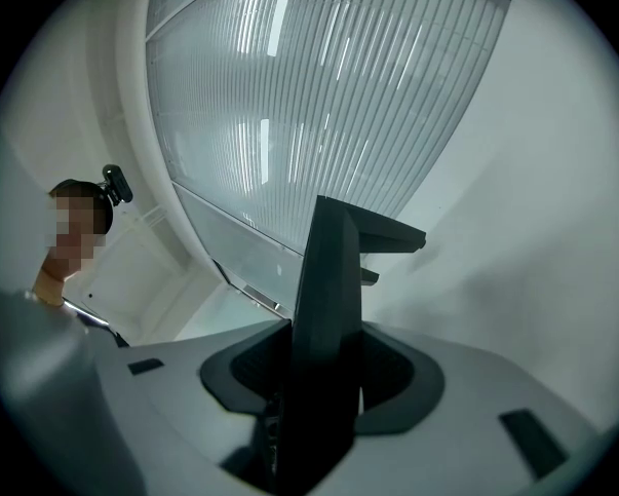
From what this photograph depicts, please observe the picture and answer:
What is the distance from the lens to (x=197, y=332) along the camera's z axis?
2035 millimetres

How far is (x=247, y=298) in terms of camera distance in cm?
236.3

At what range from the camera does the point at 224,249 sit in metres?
1.302

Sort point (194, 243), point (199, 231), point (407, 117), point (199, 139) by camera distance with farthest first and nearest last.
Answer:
1. point (194, 243)
2. point (199, 231)
3. point (199, 139)
4. point (407, 117)

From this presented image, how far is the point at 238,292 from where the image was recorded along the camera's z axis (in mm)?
2404

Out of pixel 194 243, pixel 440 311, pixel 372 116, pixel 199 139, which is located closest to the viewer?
pixel 440 311

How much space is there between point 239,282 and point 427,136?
2644mm

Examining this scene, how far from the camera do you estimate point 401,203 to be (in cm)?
39.7

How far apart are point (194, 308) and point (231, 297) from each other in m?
0.730

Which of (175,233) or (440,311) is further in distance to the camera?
(175,233)

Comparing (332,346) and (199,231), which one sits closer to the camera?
(332,346)

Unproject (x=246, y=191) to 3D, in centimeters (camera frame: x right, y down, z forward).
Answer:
(-29.0, -25.9, 66.9)

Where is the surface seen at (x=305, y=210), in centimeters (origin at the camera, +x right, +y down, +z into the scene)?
(-1.6, -14.6, 58.5)

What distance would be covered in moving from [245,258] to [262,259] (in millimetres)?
231

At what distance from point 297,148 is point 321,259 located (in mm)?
456

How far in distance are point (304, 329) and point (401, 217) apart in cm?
39.0

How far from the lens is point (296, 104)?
0.339 meters

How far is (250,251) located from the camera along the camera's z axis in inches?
40.64

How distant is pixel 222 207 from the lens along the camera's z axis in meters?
0.860

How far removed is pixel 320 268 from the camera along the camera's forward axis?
0.109m

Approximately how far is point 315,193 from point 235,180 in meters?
0.408

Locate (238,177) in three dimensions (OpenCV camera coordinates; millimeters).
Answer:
(-319, -316, 631)

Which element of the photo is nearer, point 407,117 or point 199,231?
point 407,117
